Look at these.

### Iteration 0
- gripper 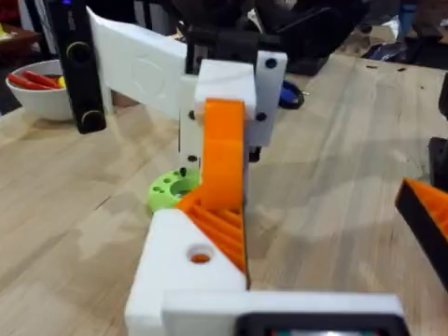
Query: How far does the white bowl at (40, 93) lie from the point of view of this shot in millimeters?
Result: 535 mm

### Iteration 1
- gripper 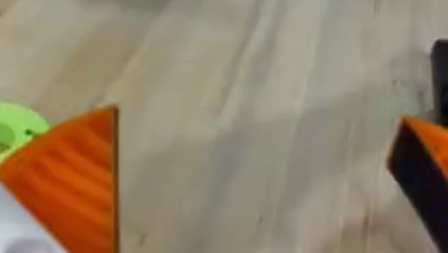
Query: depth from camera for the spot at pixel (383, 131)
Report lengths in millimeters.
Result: 494 mm
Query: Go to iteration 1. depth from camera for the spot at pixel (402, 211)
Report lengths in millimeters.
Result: 428 mm
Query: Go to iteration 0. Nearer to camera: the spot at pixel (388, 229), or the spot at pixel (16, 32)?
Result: the spot at pixel (388, 229)
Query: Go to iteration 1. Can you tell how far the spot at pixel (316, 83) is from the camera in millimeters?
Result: 534 mm
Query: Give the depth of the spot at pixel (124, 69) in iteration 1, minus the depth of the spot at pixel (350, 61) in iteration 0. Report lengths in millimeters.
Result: -353 mm
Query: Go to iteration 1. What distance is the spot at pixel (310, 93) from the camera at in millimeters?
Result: 521 mm
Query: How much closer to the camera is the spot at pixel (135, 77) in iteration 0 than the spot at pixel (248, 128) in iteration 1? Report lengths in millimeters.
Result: 197 mm
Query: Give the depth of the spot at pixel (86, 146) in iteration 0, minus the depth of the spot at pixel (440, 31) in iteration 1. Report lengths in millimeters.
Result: -96 mm
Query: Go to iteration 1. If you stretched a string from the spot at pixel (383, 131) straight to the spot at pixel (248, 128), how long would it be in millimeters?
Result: 101 mm
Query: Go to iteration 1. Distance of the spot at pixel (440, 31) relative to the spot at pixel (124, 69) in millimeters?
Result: 310 mm
